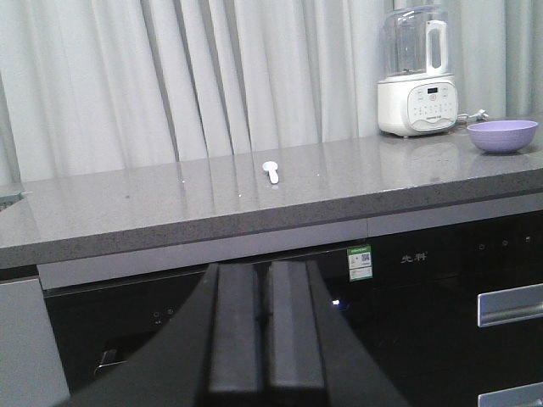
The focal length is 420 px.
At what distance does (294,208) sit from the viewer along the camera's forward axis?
2.462 feet

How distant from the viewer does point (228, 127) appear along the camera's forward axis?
4.425ft

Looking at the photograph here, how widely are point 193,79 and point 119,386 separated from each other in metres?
1.306

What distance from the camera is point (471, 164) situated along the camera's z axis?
86.2 cm

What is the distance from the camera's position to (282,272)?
0.338 ft

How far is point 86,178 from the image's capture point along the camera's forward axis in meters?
1.264

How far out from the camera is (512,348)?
87.7 cm

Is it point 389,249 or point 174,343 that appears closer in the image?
point 174,343

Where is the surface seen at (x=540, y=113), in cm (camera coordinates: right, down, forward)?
(92.8, -24.5, 140.6)

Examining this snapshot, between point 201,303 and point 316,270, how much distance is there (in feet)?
0.098

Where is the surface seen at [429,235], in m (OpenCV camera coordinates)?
(0.322, 0.092, 0.803)

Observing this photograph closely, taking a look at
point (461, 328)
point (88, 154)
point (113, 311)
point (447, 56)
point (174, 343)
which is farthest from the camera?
point (88, 154)

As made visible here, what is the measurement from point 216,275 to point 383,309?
79.5cm

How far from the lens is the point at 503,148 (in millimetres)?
889

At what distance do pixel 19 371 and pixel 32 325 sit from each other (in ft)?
0.317

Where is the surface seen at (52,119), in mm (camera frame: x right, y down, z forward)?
(-642, -207, 1314)

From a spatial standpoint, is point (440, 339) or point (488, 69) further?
point (488, 69)

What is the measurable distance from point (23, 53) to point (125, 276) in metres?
0.868

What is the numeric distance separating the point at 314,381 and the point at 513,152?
100.4 cm

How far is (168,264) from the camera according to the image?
2.479ft

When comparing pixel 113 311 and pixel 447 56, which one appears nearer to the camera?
pixel 113 311

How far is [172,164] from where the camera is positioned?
1.312 meters

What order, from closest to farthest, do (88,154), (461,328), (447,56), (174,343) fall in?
(174,343), (461,328), (447,56), (88,154)
